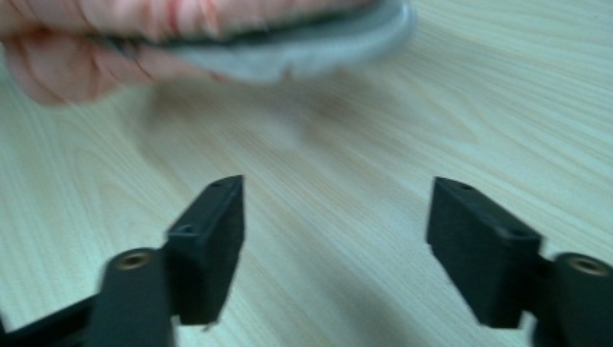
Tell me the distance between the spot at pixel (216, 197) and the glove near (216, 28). about 9.5 cm
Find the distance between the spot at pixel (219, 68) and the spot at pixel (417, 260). about 12.9 cm
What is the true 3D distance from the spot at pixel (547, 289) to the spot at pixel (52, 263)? about 21.0 cm
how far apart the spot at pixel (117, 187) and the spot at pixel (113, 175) about 1.0 cm
